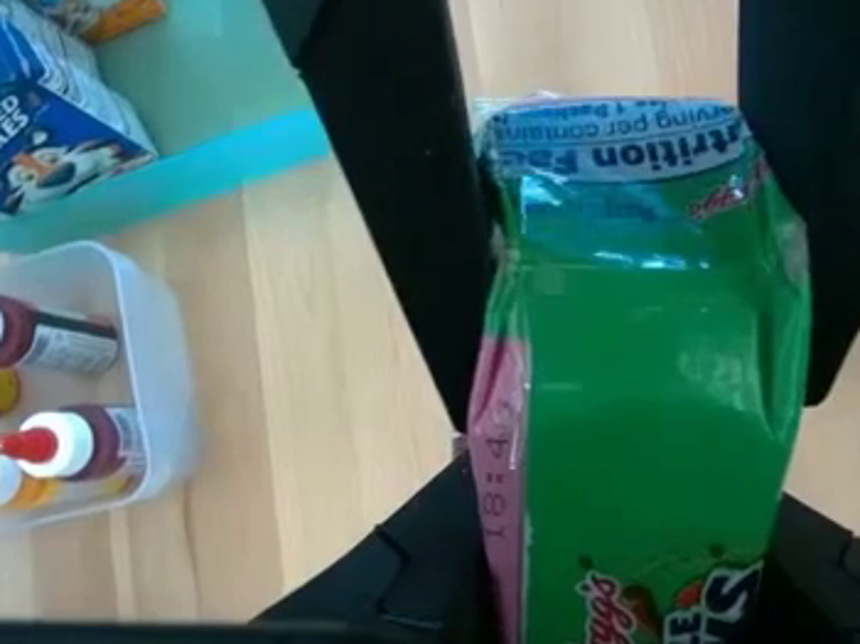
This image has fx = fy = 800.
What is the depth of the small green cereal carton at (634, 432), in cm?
6.7
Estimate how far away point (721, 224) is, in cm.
6.8
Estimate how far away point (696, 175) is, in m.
0.074
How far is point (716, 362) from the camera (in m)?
0.063
